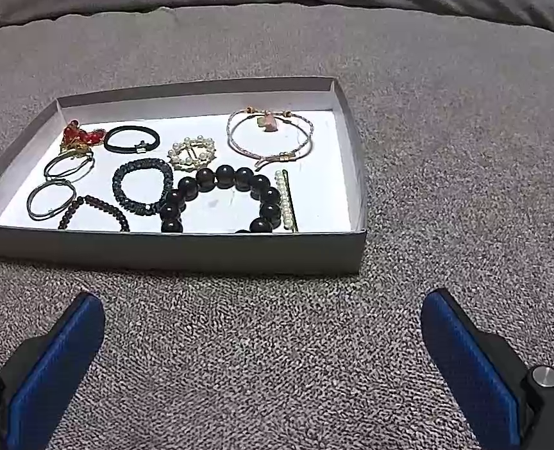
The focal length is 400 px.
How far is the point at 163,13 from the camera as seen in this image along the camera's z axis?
0.633 metres

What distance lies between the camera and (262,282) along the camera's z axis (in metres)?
0.230

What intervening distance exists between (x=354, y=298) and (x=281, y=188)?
103mm

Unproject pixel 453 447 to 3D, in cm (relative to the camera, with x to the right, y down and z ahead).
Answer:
(8.5, 10.8, 15.4)

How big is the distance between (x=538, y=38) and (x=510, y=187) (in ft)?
1.599

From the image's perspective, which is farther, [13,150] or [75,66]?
[75,66]

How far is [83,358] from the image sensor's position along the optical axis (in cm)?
9.3

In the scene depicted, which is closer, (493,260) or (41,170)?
(493,260)

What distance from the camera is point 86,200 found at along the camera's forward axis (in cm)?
28.6

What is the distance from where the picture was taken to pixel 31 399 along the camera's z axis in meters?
0.065

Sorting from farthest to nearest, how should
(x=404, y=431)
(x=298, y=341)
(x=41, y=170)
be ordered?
(x=41, y=170) → (x=298, y=341) → (x=404, y=431)

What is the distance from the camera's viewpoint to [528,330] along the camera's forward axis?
0.192 meters

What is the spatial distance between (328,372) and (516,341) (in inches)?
4.32

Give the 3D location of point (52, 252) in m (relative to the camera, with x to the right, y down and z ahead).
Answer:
(-0.149, 0.021, 0.233)

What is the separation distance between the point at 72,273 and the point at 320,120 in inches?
9.56

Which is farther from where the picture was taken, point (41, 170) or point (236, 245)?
point (41, 170)

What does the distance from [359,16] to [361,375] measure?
1.906 feet

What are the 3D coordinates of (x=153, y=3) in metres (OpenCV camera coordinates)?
(-0.239, -0.427, 0.653)

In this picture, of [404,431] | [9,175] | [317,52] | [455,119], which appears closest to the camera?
[404,431]

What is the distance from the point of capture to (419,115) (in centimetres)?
36.0

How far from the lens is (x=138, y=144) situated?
33.1cm

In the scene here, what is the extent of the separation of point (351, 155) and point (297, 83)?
10.4cm

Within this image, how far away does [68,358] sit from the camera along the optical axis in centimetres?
8.5
